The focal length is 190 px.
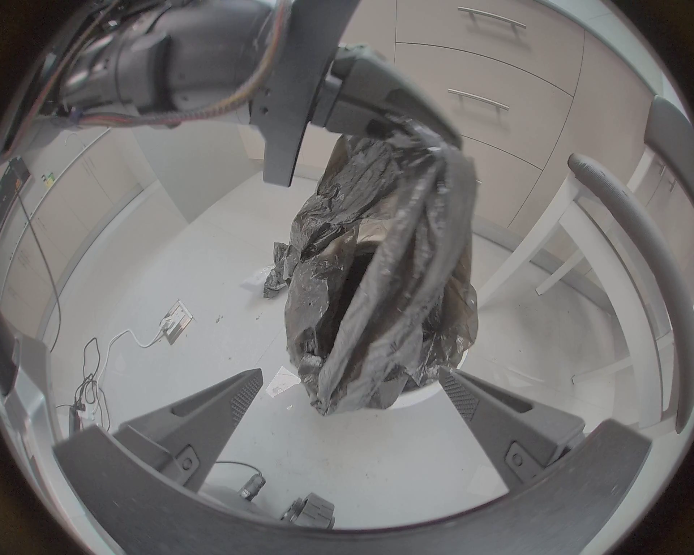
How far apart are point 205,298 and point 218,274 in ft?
0.316

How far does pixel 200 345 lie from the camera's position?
1.412 feet

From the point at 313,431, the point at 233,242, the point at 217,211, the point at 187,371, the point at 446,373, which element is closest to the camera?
the point at 446,373

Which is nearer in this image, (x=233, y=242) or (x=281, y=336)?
(x=281, y=336)

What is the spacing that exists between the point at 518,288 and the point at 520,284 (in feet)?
0.087

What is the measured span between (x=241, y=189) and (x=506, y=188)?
45.34 inches

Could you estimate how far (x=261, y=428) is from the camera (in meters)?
0.326

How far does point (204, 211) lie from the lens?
0.790 meters

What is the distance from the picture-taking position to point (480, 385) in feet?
0.203

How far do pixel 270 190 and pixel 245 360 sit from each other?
0.779 m

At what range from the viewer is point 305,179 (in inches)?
34.19

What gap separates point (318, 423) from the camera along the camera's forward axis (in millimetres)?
337

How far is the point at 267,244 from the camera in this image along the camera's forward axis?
2.059ft

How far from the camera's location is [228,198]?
2.727ft

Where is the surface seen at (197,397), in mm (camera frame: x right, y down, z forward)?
(-56, 44, 50)

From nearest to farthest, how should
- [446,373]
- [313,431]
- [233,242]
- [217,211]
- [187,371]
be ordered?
[446,373], [313,431], [187,371], [233,242], [217,211]

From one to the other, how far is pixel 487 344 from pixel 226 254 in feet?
2.886

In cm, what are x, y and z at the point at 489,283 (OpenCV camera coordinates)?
(29.9, 1.2, 33.3)

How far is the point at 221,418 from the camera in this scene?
0.052 m

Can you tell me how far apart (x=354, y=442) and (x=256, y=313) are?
15.86 inches

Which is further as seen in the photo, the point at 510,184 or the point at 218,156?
the point at 218,156

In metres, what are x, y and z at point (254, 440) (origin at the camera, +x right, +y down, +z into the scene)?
(-0.210, 0.369, 0.310)

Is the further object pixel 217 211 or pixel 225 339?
pixel 217 211
